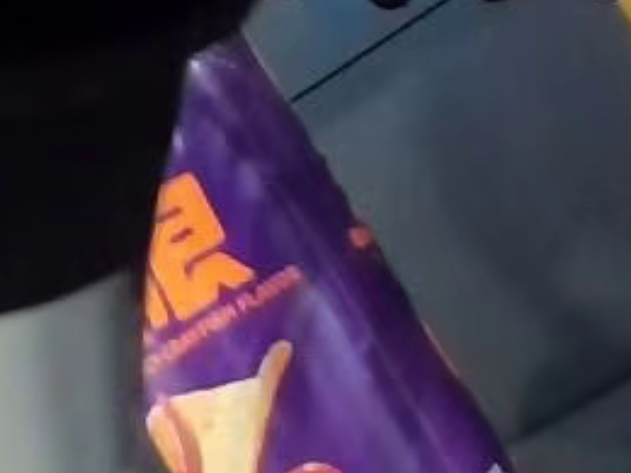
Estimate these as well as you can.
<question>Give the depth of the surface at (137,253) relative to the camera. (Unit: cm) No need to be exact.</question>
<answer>Maybe 8 cm.</answer>
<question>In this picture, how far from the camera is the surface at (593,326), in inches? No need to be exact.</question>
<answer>The depth is 15 in.</answer>
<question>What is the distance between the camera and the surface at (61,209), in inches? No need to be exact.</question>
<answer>Maybe 3 in.</answer>
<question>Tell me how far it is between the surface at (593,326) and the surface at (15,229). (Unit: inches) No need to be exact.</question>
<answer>It comes to 15 in.</answer>
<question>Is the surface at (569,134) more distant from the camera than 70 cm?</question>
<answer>No</answer>
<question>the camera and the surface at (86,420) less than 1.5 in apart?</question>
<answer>No</answer>
